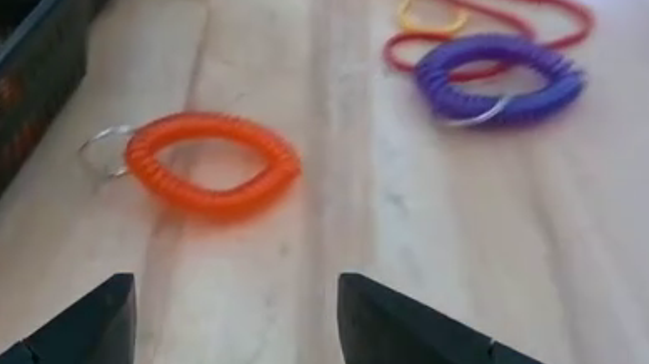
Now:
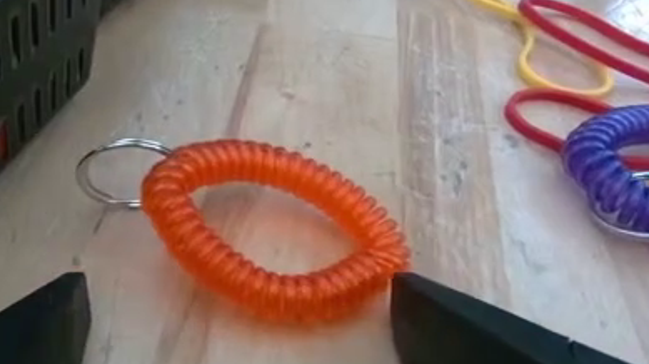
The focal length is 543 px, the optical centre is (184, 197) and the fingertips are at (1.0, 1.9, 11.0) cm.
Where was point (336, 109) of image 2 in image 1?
[262, 68]
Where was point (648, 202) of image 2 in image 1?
[457, 102]
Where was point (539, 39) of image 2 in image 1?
out of view
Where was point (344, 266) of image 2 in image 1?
[262, 177]
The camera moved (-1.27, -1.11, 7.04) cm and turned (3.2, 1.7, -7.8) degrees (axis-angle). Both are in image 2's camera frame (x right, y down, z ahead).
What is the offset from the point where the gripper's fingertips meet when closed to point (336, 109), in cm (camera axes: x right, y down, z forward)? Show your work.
Match in image 1: (262, 68)
Lens distortion: small
Corrected for the turn = (262, 68) rotated by (-3.2, -1.7, 7.8) degrees = (259, 110)
Disparity in x = 259 - 336 = -77 px
Pixels from centre = 259 - 184 = 75 px
Depth = (focal length · move right - pixels from centre · move ahead) / disparity = (543 · (-1.27) - 75 · 7.04) / (-77) = (-689.61 - 528) / (-77) = -1217.61 / (-77) = 15.8 cm
Right of the camera = (x - centre x) · depth / focal length = (336 - 184) · 15.8 / 543 = 4.4 cm
Down from the camera = (y - centre y) · depth / focal length = (109 - 197) · 15.8 / 543 = -2.6 cm
From the fingertips = (right, down, depth) - fingertips = (4.4, -2.6, 15.8) - (1.0, 1.9, 11.0) = (3.4, -4.5, 4.8) cm
Between the fingers? no
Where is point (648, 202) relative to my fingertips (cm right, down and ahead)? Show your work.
Match in image 1: (457, 102)
Lens distortion: small
Corrected for the turn = (457, 102) rotated by (-3.2, -1.7, 7.8) degrees = (444, 170)
Disparity in x = 444 - 648 = -204 px
Pixels from centre = 444 - 184 = 260 px
Depth = (focal length · move right - pixels from centre · move ahead) / disparity = (543 · (-1.27) - 260 · 7.04) / (-204) = (-689.61 - 1830.4) / (-204) = -2520.01 / (-204) = 12.4 cm
Right of the camera ≈ 10.8 cm
Down from the camera ≈ 0.1 cm
From the fingertips = (right, down, depth) - fingertips = (10.8, 0.1, 12.4) - (1.0, 1.9, 11.0) = (9.8, -1.8, 1.4) cm
Between the fingers? no
